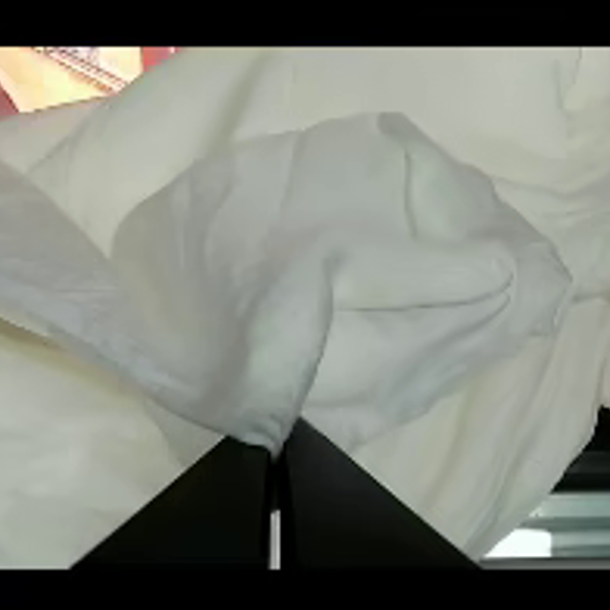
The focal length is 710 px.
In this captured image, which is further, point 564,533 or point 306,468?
point 564,533

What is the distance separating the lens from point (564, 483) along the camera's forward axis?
1.291 ft

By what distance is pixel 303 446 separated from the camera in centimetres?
14.3

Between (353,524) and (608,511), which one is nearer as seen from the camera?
(353,524)

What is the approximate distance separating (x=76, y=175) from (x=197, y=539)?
0.705ft

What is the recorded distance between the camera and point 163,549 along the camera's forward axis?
99 millimetres

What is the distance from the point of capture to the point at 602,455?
0.390 metres

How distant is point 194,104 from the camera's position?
11.34 inches

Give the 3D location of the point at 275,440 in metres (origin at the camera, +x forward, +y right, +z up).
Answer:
(0.143, -0.006, -0.027)

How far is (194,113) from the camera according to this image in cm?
28.8

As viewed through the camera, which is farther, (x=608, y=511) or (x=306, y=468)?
(x=608, y=511)

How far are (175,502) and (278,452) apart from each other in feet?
0.132

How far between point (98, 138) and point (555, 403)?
0.239m

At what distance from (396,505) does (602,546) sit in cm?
33.4

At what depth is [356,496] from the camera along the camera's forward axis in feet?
0.397

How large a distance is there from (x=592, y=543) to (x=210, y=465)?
1.113 ft

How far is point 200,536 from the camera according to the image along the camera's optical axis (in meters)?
0.103

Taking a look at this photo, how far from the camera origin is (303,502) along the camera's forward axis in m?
0.120

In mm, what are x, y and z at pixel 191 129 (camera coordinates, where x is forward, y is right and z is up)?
(287, -45, 70)

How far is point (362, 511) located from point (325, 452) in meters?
0.027

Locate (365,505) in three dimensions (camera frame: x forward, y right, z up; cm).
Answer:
(11.7, 1.0, -3.3)
